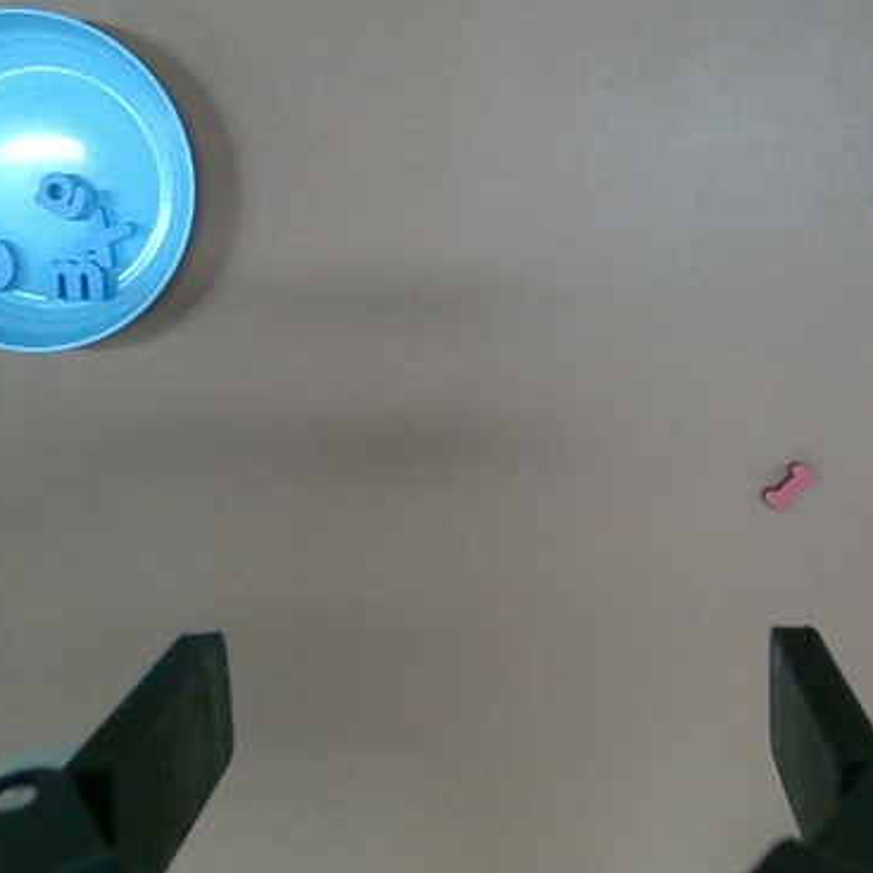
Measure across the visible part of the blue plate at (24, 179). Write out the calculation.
True size ≈ 19.8 cm
Edge pixels: (24, 10), (24, 350)
Apparent size = 350 - 10 = 340 px
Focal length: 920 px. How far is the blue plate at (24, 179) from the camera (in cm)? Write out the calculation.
Distance = focal length * true size / apparent size = 920 * 19.8 / 340 = 53.6 cm
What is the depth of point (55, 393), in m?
0.572
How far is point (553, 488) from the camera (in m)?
0.576
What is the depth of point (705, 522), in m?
0.578
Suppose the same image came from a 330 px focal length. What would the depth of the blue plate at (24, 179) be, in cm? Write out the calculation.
Distance = focal length * true size / apparent size = 330 * 19.8 / 340 = 19.2 cm
